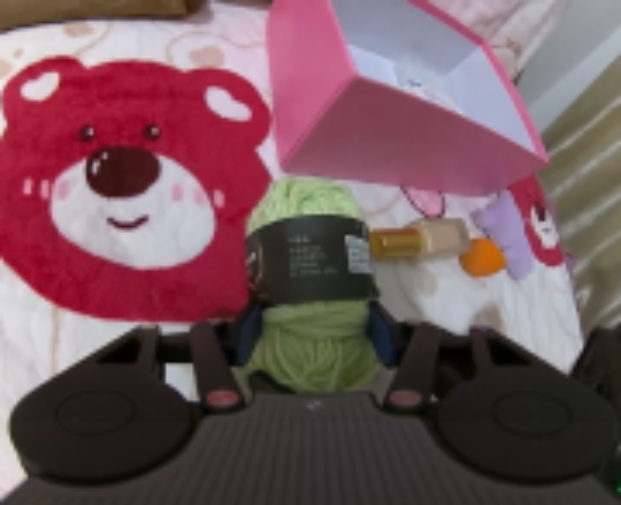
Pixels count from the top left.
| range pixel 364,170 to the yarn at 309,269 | 13.5 centimetres |
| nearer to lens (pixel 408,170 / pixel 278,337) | pixel 278,337 |
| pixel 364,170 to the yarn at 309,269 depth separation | 10.4 centimetres |
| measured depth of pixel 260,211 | 15.9 centimetres |
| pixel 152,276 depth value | 16.5 centimetres |
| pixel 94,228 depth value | 15.5 centimetres |
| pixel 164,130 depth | 19.3 centimetres |
